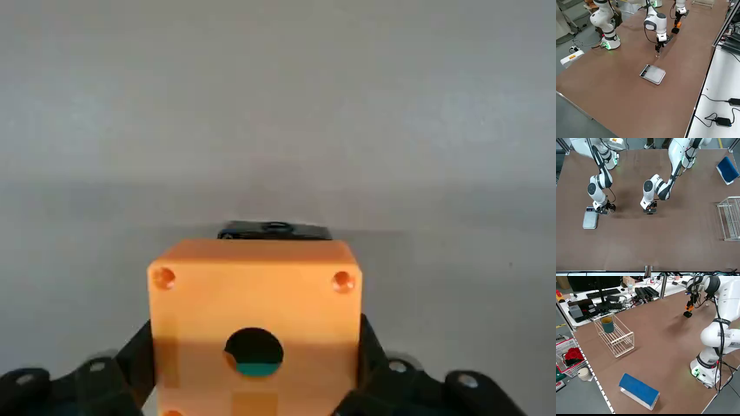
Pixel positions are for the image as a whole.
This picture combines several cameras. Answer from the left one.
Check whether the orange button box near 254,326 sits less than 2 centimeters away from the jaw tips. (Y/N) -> N.
